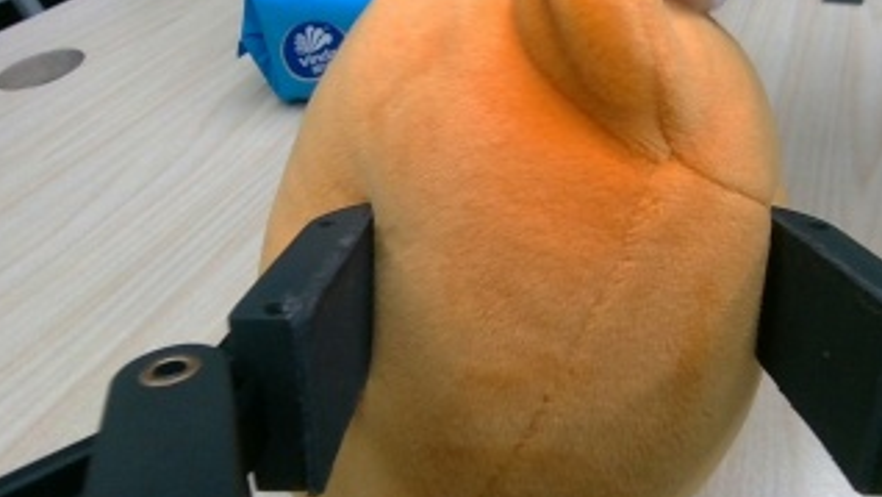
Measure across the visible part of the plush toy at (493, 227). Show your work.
Physical size: about 8.2 cm
Opposite edges: (267, 227), (769, 227)
Size in pixels = 769 - 267 = 502 px
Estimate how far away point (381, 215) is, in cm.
8.7
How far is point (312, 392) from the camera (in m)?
0.067
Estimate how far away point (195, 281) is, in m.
0.224
